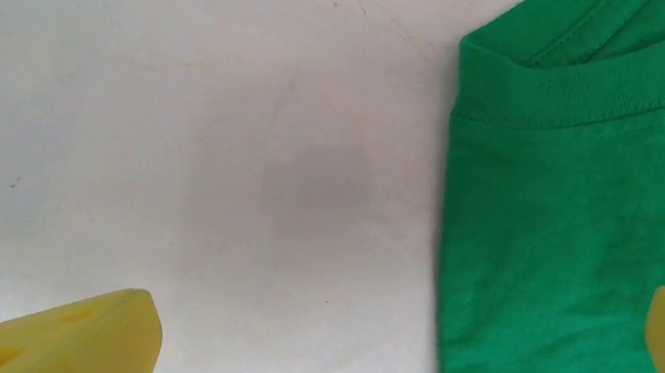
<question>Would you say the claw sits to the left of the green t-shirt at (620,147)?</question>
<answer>Yep.</answer>
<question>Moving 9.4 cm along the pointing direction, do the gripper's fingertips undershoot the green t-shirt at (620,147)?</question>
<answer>Nope.</answer>
